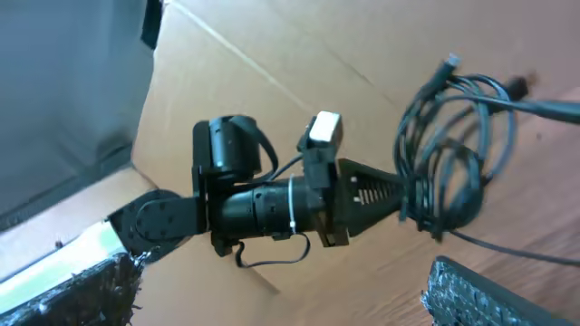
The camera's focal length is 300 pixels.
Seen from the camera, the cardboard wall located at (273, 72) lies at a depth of 0.678 m.
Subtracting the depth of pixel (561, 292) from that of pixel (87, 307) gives -0.209 m.
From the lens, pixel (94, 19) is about 2.784 m away.
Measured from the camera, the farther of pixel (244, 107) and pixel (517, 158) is pixel (244, 107).
